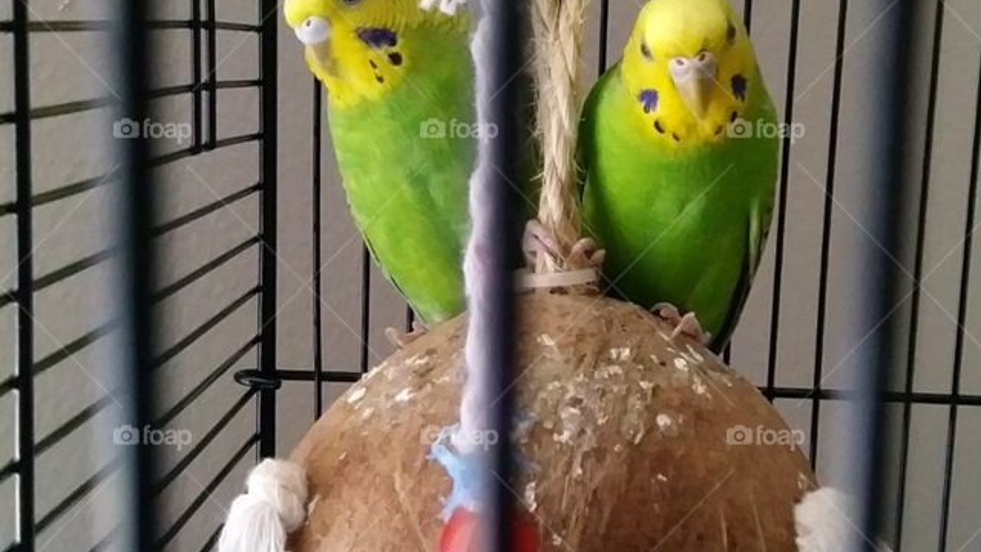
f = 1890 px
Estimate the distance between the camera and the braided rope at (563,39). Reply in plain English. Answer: The camera sees the braided rope at (563,39) at a depth of 45.2 cm.
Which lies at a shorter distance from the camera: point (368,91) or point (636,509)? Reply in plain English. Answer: For point (368,91) versus point (636,509), closer to the camera is point (636,509).
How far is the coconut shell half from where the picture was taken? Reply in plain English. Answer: The z-distance from the camera to the coconut shell half is 41.1 cm.
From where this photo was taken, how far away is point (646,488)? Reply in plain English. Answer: The estimated depth of point (646,488) from the camera is 41.1 cm.
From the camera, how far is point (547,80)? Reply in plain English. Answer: Looking through the camera, point (547,80) is about 45.7 cm away.
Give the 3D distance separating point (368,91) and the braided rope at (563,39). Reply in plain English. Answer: Between point (368,91) and the braided rope at (563,39), the distance is 7.4 cm.
